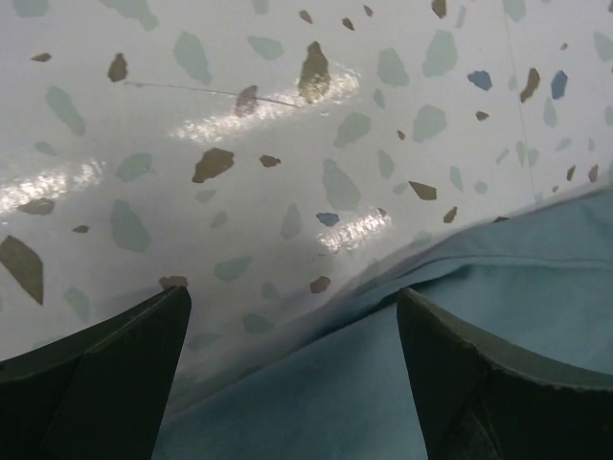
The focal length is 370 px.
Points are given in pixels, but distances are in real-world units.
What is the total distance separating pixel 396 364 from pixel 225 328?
81mm

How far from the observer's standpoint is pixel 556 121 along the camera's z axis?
0.21 meters

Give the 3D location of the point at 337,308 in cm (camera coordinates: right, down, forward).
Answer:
(1.2, 3.7, 18.4)

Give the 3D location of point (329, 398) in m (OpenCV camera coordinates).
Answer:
(0.008, 0.074, 0.166)

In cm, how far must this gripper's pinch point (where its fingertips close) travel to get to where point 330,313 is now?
4.1

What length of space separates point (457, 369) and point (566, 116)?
0.650ft

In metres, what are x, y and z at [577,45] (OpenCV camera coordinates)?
(0.150, -0.106, 0.209)

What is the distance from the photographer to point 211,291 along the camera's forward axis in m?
0.16

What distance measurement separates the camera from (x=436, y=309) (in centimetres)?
11.6

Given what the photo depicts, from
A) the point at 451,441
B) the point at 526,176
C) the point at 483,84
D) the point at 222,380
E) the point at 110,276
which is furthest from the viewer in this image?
the point at 526,176

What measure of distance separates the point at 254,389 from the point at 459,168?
14.8cm

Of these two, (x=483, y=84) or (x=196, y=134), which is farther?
(x=483, y=84)

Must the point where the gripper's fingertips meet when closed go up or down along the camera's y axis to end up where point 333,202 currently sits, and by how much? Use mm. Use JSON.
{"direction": "up", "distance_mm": 38}

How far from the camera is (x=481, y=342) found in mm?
89

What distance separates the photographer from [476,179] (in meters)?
0.20

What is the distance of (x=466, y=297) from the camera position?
191mm

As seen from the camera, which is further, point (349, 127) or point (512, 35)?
point (512, 35)

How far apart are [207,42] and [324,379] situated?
0.15 metres

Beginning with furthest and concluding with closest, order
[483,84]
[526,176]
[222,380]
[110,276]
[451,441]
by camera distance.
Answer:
[526,176], [483,84], [222,380], [110,276], [451,441]

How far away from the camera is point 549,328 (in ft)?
0.69

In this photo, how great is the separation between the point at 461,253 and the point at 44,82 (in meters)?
0.19

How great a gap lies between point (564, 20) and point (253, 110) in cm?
18.3

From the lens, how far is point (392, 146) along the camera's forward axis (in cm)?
17.9

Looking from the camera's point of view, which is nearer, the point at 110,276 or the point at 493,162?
the point at 110,276

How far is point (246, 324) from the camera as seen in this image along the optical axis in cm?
16.9

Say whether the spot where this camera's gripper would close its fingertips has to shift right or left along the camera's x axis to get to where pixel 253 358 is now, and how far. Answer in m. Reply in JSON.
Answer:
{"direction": "left", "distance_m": 0.019}

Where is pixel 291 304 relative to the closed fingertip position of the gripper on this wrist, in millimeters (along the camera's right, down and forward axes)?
(-2, 9, 26)
